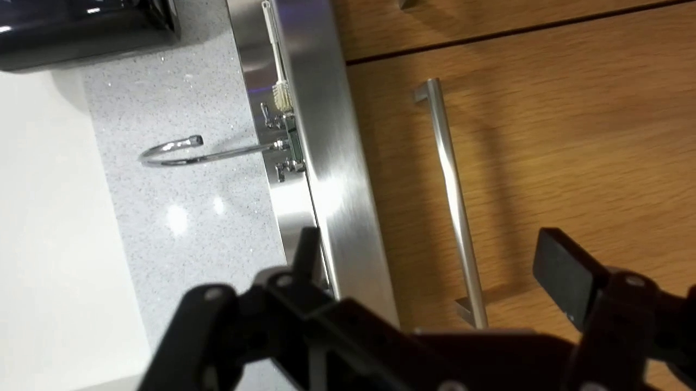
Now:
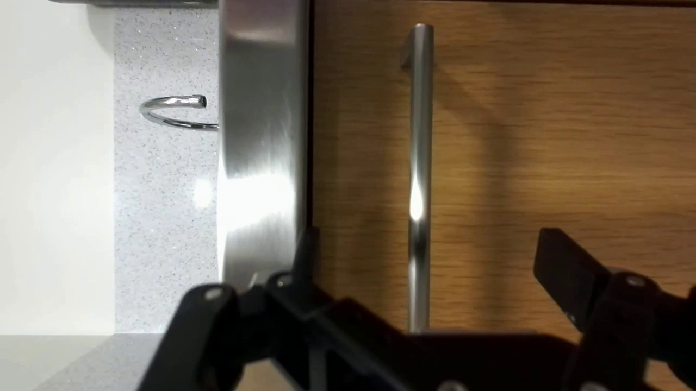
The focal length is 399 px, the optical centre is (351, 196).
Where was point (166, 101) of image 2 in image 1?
[164, 147]
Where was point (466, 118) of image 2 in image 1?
[467, 129]
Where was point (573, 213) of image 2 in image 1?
[552, 178]
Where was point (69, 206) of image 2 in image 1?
[81, 263]
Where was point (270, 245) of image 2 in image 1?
[362, 249]
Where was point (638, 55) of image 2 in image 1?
[573, 58]
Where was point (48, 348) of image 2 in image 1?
out of view
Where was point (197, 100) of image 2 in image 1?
[194, 140]
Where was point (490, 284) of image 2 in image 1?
[507, 240]
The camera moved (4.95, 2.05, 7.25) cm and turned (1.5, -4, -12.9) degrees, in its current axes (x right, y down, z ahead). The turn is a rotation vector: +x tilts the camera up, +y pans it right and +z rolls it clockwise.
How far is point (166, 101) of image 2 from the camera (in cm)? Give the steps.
Match in image 1: (164, 147)
Lens distortion: small
Corrected for the turn = (164, 147) rotated by (-1.5, 4, 12.9) degrees = (211, 123)
Shift in x = 211 − 166 = 45 px
Pixels from centre = 211 − 351 = -140 px
Depth = (focal length × move right − pixels from centre × move ahead) ÷ shift = (399 × 4.95 − (-140) × 7.25) ÷ 45 = (1975.05 − (-1015)) ÷ 45 = 2990.05 ÷ 45 = 66.4 cm
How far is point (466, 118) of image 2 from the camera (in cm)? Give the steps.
Match in image 1: (467, 129)
Lens distortion: small
Corrected for the turn = (467, 129) rotated by (-1.5, 4, 12.9) degrees = (508, 169)
Shift in y = 169 − 118 = 51 px
Pixels from centre = 169 − 196 = -27 px
Depth = (focal length × move down − pixels from centre × move ahead) ÷ shift = (399 × 2.05 − (-27) × 7.25) ÷ 51 = (817.95 − (-195.75)) ÷ 51 = 1013.7 ÷ 51 = 19.9 cm
